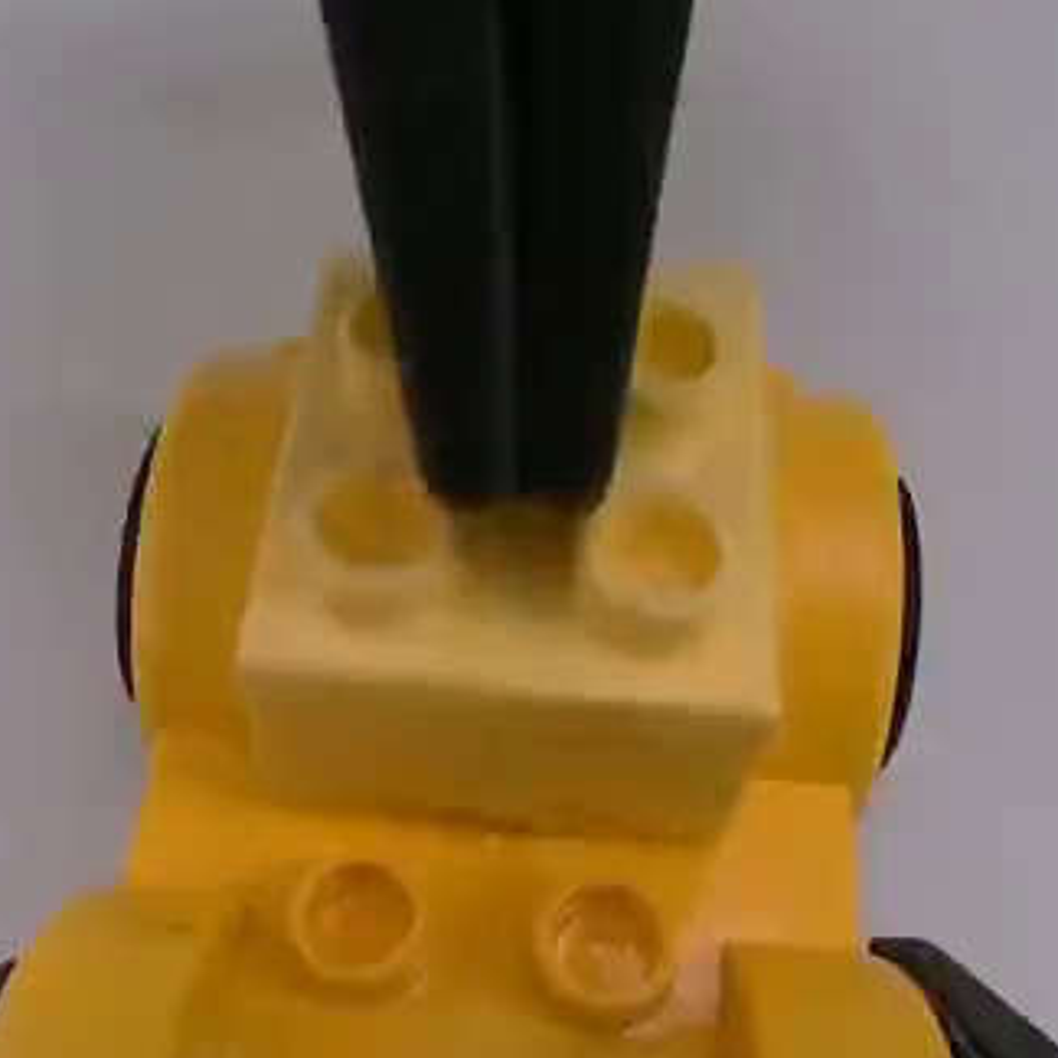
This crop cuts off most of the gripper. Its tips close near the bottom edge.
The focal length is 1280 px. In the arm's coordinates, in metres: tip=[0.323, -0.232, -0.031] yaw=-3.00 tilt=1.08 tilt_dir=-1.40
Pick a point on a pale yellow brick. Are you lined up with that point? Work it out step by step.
Pale yellow brick: pixel (511, 726)
Where the gripper would land if lowered vertically: (462, 1020)
Offset right in the image ≈ 0.005 m
Offset up in the image ≈ 0.009 m
Image right, in the arm's axes = (cos(yaw), sin(yaw)) = (cos(-3.00), sin(-3.00)) = (-0.990, -0.141)
Image up, in the arm's axes = (-sin(yaw), cos(yaw)) = (0.141, -0.990)
Move = offset right × image right + offset up × image up = 0.005 × (-0.990, -0.141) + 0.009 × (0.141, -0.990) = (-0.004, -0.010) m
New position = tip + move = (0.323, -0.232) + (-0.004, -0.010) = (0.319, -0.242) m
Distance to move = √((-0.004)² + (-0.010)²) = 0.011 m
Lined up (within 0.02 m)? 0.011 < 0.02, so yes
